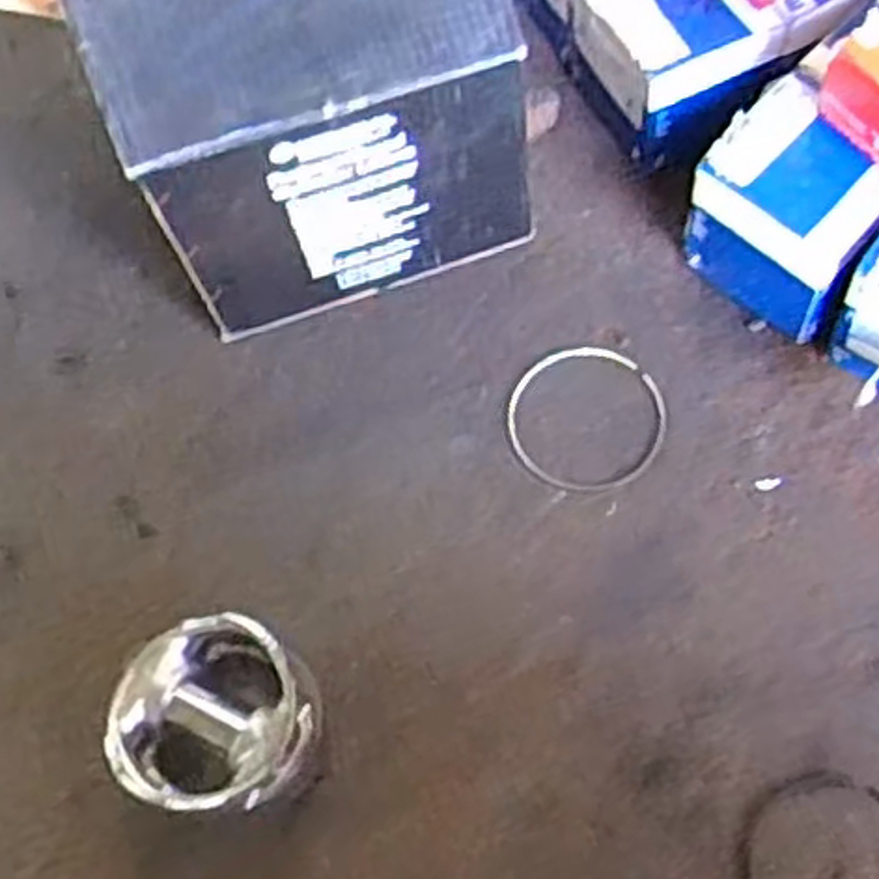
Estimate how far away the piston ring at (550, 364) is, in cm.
73.4
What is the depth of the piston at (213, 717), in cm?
61.7
